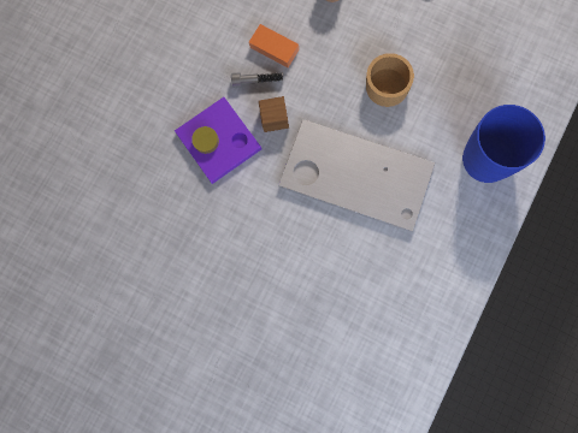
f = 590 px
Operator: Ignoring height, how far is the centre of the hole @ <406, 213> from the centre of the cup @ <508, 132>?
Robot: approx. 12.6 cm
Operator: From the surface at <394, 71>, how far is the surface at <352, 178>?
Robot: approx. 15.5 cm
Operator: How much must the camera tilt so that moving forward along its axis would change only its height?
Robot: approx. 10 deg
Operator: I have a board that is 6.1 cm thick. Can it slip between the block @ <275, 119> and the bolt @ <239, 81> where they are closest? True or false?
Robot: false
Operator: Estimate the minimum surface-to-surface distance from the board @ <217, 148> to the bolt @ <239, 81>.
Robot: approx. 1.7 cm
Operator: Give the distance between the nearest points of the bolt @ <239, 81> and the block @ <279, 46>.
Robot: approx. 1.2 cm
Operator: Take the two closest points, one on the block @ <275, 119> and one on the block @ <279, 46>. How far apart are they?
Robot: approx. 5.0 cm
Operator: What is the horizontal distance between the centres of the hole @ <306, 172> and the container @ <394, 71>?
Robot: approx. 15.7 cm
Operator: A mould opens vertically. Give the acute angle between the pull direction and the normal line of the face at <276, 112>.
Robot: approx. 0 deg
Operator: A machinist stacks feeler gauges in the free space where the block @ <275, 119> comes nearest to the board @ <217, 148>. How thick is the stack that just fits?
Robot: approx. 1.5 cm
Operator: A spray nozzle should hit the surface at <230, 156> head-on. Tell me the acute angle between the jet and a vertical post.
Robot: approx. 1 deg
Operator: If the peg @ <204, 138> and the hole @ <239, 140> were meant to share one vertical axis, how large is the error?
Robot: approx. 4.2 cm
